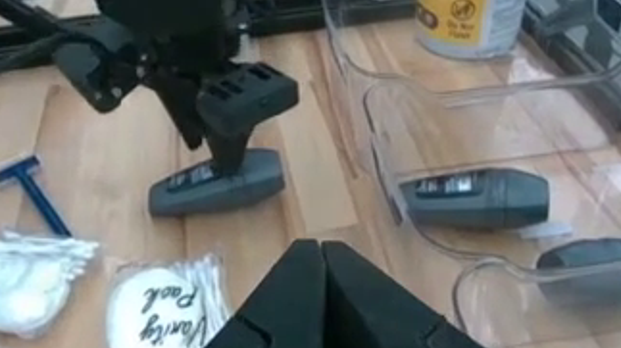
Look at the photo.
**Question:** how much behind the cotton-swab packet @ <164, 310> is the spot at pixel <24, 231>
Report lengths in millimetres.
**Answer:** 91

**Question:** Which is at less depth: the spot at pixel <564, 281> or the blue razor @ <35, 195>?
**Answer:** spot at pixel <564, 281>

**Question:** What distance is the bins @ <564, 135> from the camera at? Report lengths in millimetres.
**Answer:** 562

**Question:** Along the viewing direction, how far away is the spot at pixel <479, 10>? Report lengths in millimetres.
**Answer:** 625

**Question:** Find the distance between the cotton-swab packet @ <164, 310> and the blue razor @ <35, 195>. Report lengths in millimetres.
**Answer:** 186

**Question:** Does the gap between the lens and the spot at pixel <108, 149> exceed 800 millimeters?
**Answer:** No

**Question:** Say how far the spot at pixel <24, 231> is from the bins @ <564, 135>. Report lengths in millimetres.
**Answer:** 467

**Question:** For this image, determine the depth of the spot at pixel <197, 248>. Report lengths in millimetres.
**Answer:** 471

